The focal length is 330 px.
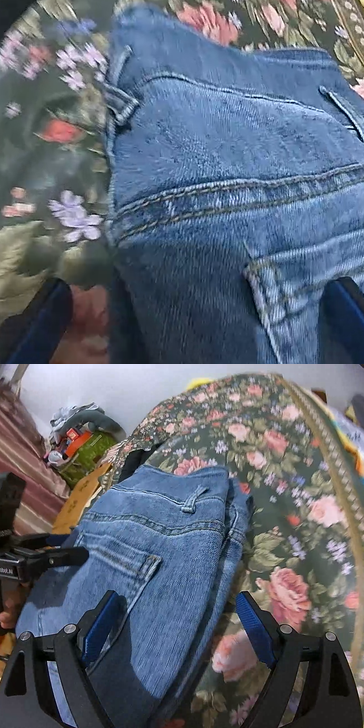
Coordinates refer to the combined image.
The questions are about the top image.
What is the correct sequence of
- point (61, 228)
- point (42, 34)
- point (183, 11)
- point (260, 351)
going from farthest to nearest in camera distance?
point (183, 11) → point (42, 34) → point (61, 228) → point (260, 351)

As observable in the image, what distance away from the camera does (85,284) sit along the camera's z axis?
0.13 meters

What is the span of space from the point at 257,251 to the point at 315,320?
33 millimetres

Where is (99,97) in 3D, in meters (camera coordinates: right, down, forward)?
(-0.047, -0.047, 0.176)

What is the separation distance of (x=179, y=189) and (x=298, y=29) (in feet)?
0.96

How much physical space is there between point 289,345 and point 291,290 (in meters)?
0.02

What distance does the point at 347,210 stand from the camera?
11.8cm

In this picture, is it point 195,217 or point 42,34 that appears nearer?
point 195,217

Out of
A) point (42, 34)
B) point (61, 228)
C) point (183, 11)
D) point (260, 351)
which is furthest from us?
point (183, 11)

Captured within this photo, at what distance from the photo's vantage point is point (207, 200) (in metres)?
0.10

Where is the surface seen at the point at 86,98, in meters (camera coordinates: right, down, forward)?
(-0.053, -0.046, 0.174)

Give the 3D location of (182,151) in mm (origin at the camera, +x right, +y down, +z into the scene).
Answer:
(0, -10, 110)

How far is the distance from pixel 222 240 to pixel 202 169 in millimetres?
24

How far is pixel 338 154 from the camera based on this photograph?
13.6 cm

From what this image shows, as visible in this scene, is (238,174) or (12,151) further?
(12,151)

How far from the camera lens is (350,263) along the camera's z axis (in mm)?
110

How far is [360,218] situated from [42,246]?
5.39 inches

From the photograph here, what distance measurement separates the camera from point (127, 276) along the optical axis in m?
0.10

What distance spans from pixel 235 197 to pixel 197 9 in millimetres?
176

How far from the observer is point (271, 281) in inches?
3.71

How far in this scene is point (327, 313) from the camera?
3.88 inches

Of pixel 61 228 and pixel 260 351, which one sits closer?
pixel 260 351

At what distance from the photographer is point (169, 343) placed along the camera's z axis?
88mm
